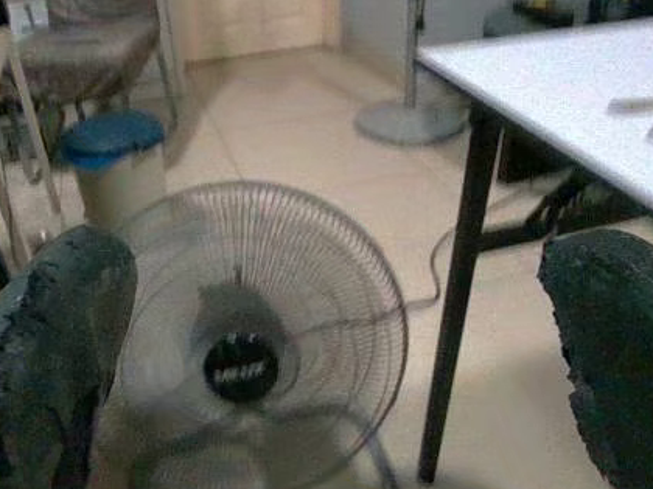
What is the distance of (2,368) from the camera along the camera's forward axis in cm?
6.5

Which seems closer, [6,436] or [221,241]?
[6,436]

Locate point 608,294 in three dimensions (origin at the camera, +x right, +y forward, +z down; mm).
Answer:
(35, 81, 6)

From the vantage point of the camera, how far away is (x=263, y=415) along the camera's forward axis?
860 millimetres

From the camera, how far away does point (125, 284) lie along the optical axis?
95 mm

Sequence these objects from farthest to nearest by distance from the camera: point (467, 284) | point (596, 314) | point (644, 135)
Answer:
point (467, 284) → point (644, 135) → point (596, 314)

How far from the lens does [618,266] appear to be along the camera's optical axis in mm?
77

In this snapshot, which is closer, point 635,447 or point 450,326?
point 635,447

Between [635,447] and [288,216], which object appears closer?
[635,447]

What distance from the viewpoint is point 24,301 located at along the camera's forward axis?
6.5 cm

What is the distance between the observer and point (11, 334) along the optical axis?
0.065 m

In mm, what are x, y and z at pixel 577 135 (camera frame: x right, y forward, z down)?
(199, 506, -87)

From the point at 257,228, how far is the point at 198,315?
0.438ft

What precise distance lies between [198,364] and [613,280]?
30.27 inches

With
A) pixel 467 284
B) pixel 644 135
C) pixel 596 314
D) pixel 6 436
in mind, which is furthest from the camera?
pixel 467 284

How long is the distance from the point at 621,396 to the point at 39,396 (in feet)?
0.234

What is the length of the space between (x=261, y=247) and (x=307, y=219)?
68 millimetres

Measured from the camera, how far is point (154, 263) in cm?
79.1

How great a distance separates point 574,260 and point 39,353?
2.63 inches

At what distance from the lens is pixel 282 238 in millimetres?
805

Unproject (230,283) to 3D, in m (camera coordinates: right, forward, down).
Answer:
(-0.122, 0.806, 0.049)

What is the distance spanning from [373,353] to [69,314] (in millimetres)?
828

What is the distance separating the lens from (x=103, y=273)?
77mm
